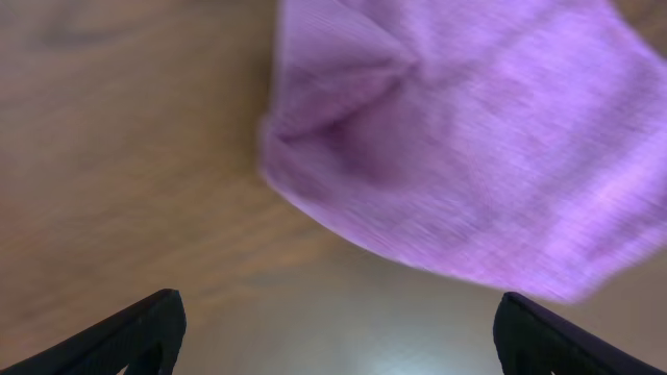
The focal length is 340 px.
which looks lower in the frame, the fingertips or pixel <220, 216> The fingertips.
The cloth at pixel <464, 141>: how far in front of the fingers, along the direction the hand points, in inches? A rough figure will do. Approx. 5 inches.
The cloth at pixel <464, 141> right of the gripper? yes
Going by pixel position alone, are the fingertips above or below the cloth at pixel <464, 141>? Below.
